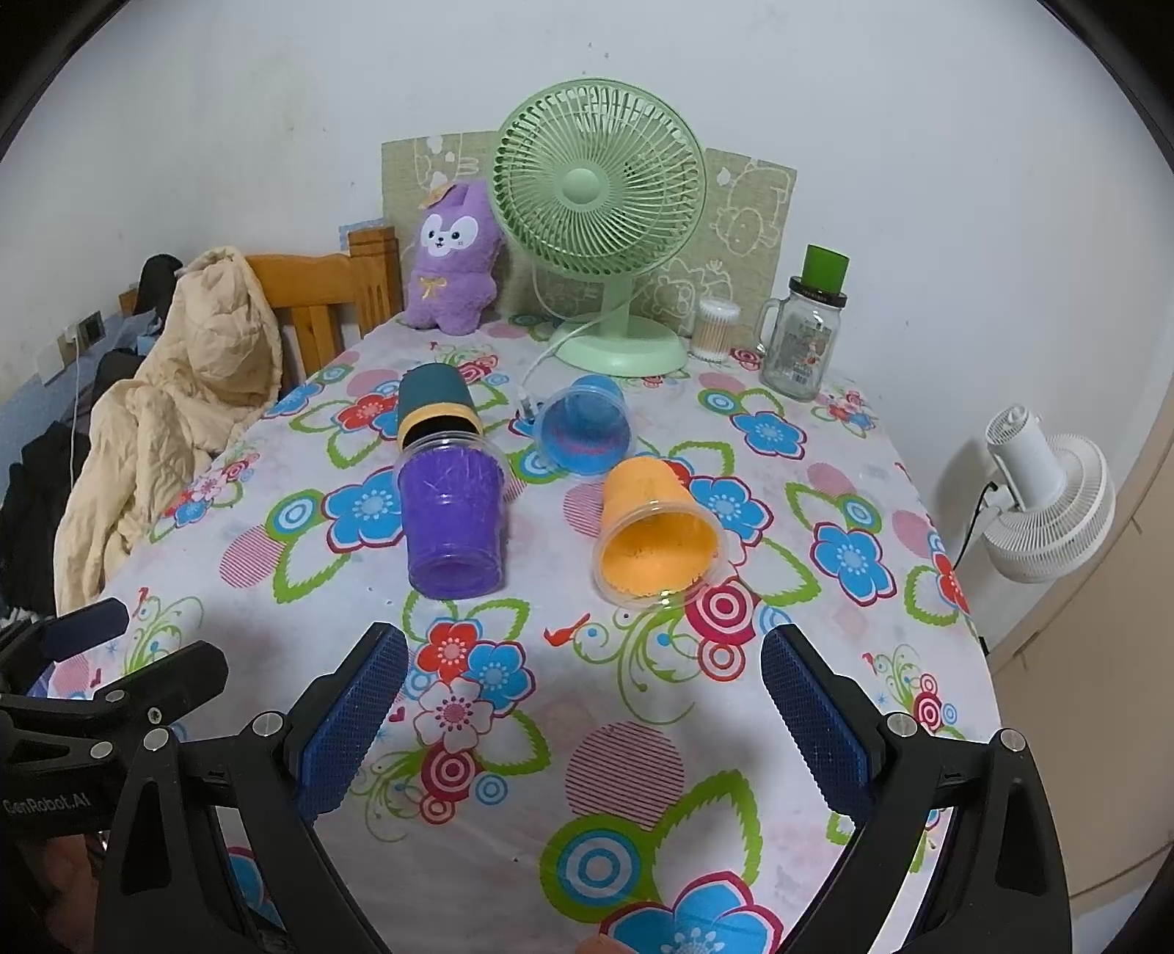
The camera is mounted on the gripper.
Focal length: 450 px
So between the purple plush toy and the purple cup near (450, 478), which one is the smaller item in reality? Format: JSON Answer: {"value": "purple cup"}
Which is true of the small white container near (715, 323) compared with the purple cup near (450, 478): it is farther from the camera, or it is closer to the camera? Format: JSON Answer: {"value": "farther"}
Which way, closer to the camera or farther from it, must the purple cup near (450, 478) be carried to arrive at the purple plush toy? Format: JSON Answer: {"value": "farther"}
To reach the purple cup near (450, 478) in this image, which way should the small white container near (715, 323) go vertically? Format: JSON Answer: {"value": "down"}
